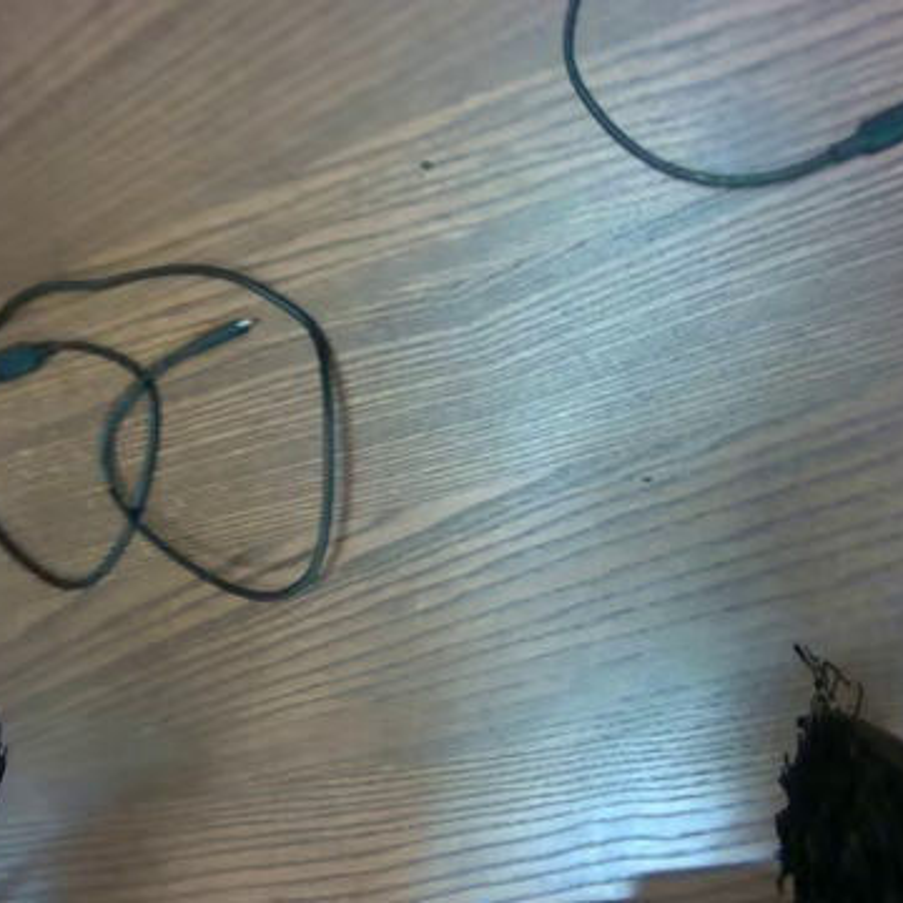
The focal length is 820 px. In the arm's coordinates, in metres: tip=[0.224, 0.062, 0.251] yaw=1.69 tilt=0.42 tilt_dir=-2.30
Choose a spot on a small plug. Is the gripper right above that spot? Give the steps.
Small plug: pixel (11, 362)
Spot straight below the gripper: (582, 461)
Offset right in the image: about -0.293 m
Offset up in the image: about 0.039 m
Image right, in the arm's axes = (cos(yaw), sin(yaw)) = (cos(1.69), sin(1.69)) = (-0.119, 0.993)
Image up, in the arm's axes = (-sin(yaw), cos(yaw)) = (-0.993, -0.119)
Move = offset right * image right + offset up * image up = -0.293 * (-0.119, 0.993) + 0.039 * (-0.993, -0.119) = (-0.004, -0.296) m
Goal = tip + move = (0.224, 0.062) + (-0.004, -0.296) = (0.220, -0.234) m
Length of the move = sqrt((-0.004)^2 + (-0.296)^2) = 0.296 m
Lined up (within 0.02 m)? 0.296 >= 0.02, so no
